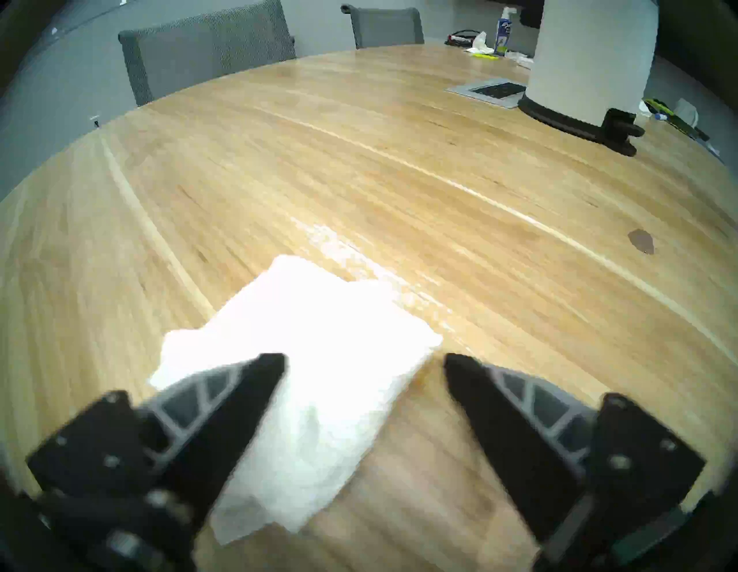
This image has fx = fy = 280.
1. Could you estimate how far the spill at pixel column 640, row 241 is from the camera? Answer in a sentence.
Judging by eye, the spill at pixel column 640, row 241 is 7.2 inches from the camera.
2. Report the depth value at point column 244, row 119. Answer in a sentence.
The camera depth at point column 244, row 119 is 13.3 inches.
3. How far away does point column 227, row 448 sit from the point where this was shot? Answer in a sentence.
The photo places point column 227, row 448 at a depth of 3.0 inches.
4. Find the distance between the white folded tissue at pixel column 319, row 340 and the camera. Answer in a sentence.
The white folded tissue at pixel column 319, row 340 sits 4.6 inches from the camera.
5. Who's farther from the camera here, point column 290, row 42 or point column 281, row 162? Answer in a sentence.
Between point column 290, row 42 and point column 281, row 162, the object deeper in the scene is point column 290, row 42.
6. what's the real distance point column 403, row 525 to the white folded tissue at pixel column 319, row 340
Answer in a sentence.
Point column 403, row 525 and the white folded tissue at pixel column 319, row 340 are 2.9 inches apart.
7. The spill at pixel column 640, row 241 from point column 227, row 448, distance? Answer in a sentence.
The vector from the spill at pixel column 640, row 241 to point column 227, row 448 has a length of 11.4 inches.
